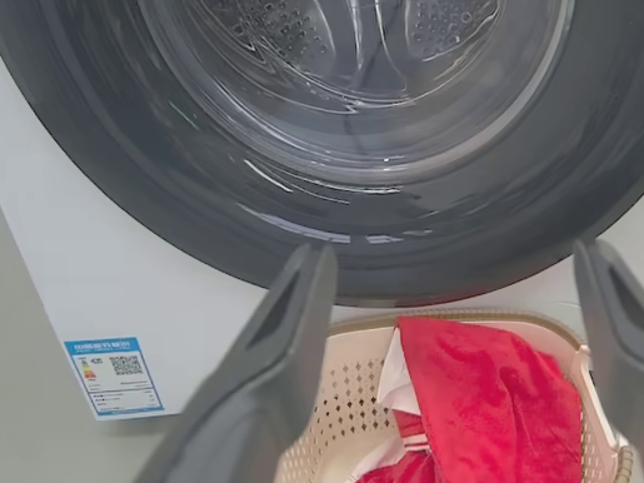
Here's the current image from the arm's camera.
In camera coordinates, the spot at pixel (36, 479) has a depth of 25 inches.
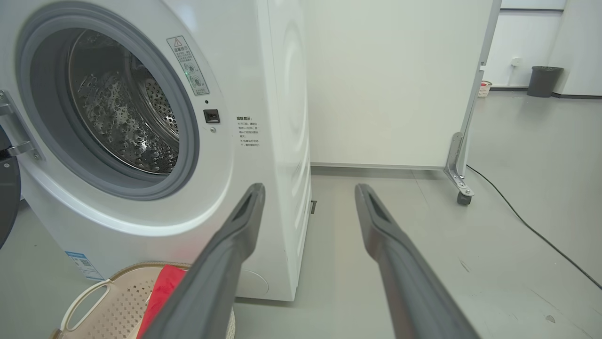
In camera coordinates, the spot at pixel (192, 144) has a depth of 14 inches.
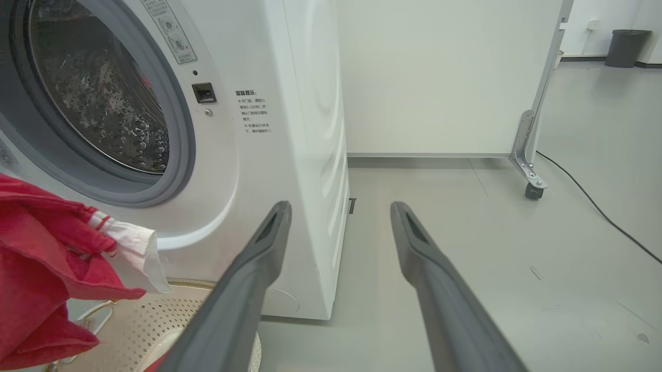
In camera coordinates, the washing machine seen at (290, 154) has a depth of 11 inches.
